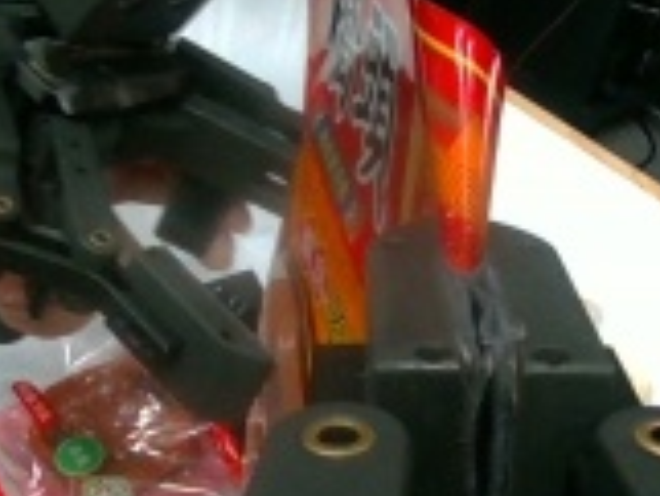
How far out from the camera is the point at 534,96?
5.993 ft

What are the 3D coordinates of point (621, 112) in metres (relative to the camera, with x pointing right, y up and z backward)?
(0.661, 0.306, -1.995)

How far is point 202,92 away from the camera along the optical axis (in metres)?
0.27

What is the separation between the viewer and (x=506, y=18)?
1760mm

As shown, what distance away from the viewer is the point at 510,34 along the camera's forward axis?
177.0 centimetres

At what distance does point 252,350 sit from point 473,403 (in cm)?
11.8

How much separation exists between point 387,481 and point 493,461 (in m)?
0.02

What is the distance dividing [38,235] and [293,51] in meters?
0.38

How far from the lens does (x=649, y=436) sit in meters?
0.07

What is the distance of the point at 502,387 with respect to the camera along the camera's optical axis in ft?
0.26

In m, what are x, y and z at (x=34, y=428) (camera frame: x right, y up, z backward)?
(-0.109, -0.067, -0.334)

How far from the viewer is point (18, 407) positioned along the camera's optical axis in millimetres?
348

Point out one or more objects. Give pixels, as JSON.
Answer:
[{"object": "bag", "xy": [399, 116]}]

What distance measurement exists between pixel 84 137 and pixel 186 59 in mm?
56

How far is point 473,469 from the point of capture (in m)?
0.08
